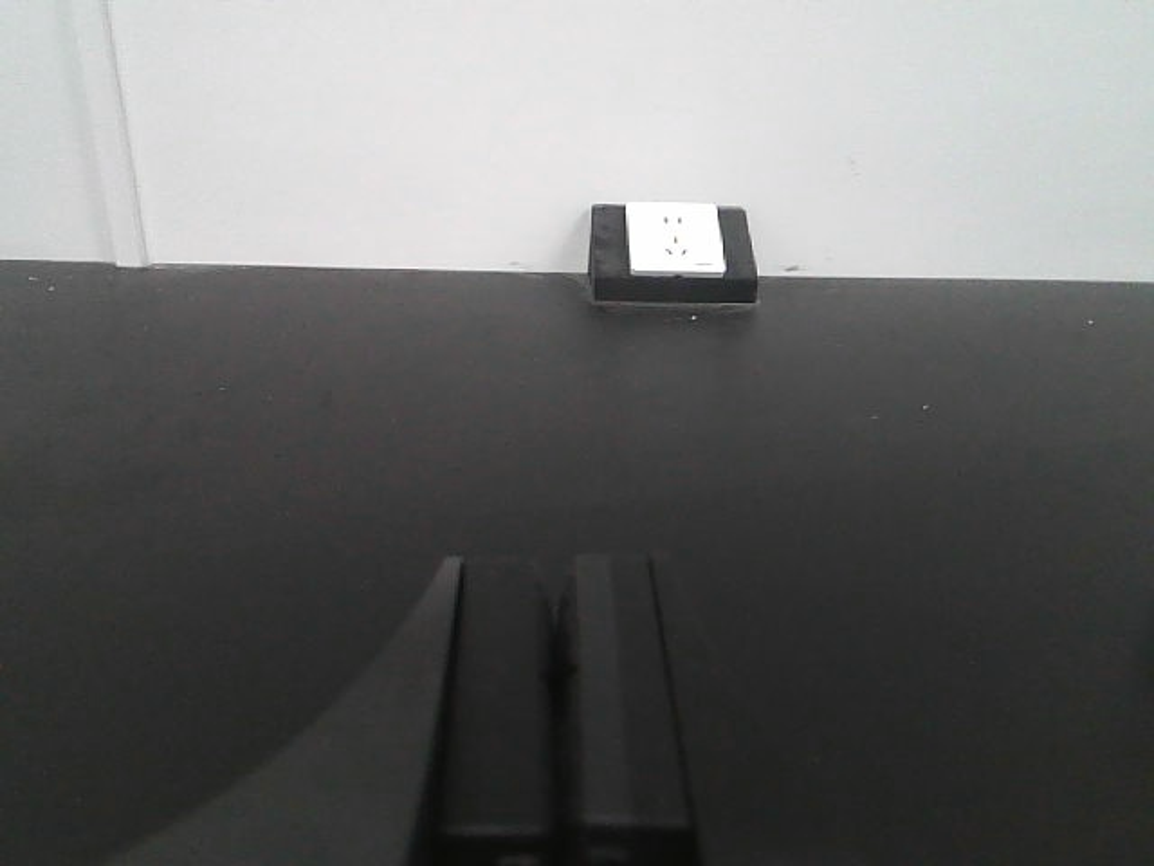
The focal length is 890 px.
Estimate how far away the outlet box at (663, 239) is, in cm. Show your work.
True size ~ 8.5 cm
Endpoints: (628, 239), (722, 239)
Apparent size = 722 - 628 = 94 px
Depth = focal length * true size / apparent size = 890 * 8.5 / 94 = 80.5 cm
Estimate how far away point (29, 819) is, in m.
0.290
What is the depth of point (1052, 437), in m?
0.571
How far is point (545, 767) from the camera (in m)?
0.083
